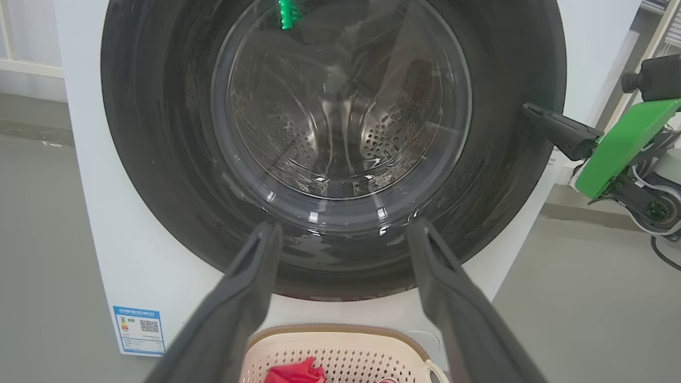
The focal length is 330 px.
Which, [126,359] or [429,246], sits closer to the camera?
[429,246]

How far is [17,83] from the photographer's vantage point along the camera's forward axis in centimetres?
126.6

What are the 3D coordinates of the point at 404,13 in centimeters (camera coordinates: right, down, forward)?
(6.7, -18.5, 33.6)

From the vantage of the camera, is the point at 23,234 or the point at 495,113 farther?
the point at 23,234

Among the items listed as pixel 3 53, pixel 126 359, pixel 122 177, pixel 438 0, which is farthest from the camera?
pixel 3 53

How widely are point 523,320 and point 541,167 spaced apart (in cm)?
62.6

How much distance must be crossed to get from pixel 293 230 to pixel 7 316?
0.61 meters

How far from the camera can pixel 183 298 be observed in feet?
1.64

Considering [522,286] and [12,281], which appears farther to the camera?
[522,286]

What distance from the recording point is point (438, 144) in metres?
0.42

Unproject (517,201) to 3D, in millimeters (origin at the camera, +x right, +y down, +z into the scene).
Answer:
(222, 13, 394)

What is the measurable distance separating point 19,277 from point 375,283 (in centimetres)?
76.4

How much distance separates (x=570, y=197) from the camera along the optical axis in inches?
59.57

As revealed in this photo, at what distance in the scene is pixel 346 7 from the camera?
339mm

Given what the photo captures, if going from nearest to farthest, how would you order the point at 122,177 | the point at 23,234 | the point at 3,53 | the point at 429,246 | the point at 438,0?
the point at 429,246
the point at 438,0
the point at 122,177
the point at 23,234
the point at 3,53

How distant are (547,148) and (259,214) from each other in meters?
0.36

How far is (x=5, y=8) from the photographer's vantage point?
114.9cm

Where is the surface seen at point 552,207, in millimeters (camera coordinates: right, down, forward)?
(950, 75, 1400)

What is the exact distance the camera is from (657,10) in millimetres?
1231

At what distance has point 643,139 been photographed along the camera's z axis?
229 mm

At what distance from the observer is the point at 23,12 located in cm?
115.9

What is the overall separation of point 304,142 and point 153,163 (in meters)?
0.18

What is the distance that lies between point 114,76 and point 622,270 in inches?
61.01
